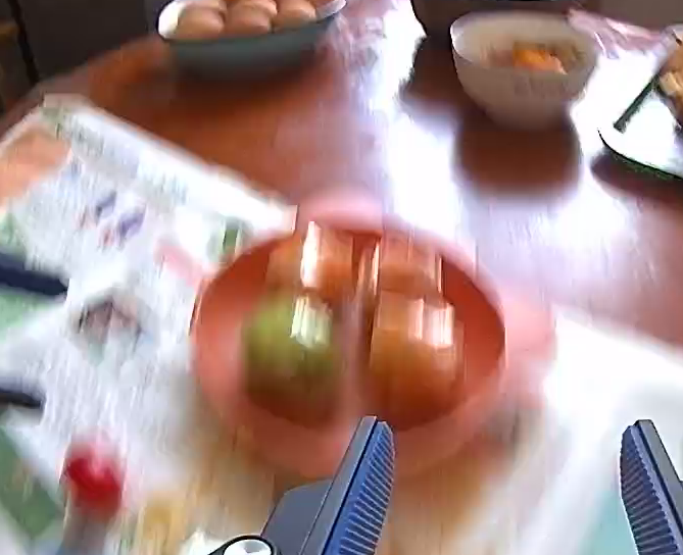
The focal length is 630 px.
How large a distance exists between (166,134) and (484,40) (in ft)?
0.88

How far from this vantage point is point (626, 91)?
0.44 meters

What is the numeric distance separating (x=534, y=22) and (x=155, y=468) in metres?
0.43

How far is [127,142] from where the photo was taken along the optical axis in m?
0.47

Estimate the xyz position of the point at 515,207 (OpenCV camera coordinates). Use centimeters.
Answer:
(10.6, -4.4, 37.5)

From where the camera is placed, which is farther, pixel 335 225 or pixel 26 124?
pixel 26 124

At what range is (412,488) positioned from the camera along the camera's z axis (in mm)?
248

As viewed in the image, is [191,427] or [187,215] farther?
[187,215]

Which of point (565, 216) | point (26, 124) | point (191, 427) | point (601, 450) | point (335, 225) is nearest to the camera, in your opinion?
point (601, 450)

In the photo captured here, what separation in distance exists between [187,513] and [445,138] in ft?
1.02

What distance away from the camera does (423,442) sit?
0.23 m

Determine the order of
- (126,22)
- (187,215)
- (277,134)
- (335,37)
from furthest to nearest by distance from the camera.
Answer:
(126,22) > (335,37) > (277,134) > (187,215)

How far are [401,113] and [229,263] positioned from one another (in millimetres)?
221

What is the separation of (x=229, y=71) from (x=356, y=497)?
51.0 centimetres

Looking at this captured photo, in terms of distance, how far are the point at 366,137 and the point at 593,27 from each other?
33.2 cm

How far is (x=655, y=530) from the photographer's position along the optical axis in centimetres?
8.1

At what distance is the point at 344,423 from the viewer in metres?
0.27

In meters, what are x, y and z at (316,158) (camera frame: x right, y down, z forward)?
(-0.019, -0.083, 0.439)

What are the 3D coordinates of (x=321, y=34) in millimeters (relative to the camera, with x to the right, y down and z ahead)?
(-27, -222, 549)

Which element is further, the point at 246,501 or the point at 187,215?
the point at 187,215

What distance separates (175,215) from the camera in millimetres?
399

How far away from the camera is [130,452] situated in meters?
0.28

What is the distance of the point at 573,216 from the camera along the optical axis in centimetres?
36.4
